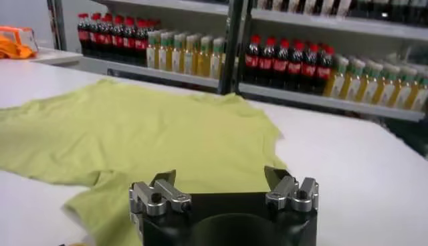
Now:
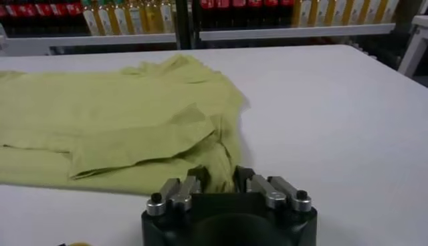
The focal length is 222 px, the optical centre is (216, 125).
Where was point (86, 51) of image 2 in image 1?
[137, 78]
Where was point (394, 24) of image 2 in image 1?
[423, 114]
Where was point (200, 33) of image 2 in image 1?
[240, 84]
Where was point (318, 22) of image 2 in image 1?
[349, 97]
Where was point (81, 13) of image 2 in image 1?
[145, 49]
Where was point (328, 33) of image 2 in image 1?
[357, 109]
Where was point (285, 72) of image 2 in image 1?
[314, 134]
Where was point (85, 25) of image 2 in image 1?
[144, 59]
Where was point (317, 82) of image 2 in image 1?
[342, 148]
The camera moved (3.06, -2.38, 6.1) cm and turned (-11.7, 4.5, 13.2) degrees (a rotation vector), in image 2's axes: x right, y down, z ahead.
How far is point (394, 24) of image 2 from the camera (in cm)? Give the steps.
Match in image 1: (423, 114)
Lens distortion: small
With the camera's turn undone = (423, 114) rotated by (11.7, -4.5, -13.2) degrees = (389, 25)
Parallax in x = 389 - 394 = -5 px, too small to triangulate
Estimated depth ≈ 98.2 cm
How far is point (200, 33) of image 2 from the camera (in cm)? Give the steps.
Match in image 1: (240, 84)
Lens distortion: small
With the camera's turn undone = (240, 84) rotated by (11.7, -4.5, -13.2) degrees = (208, 32)
Parallax in x = 208 - 200 = 8 px, too small to triangulate
Estimated depth ≈ 100.9 cm
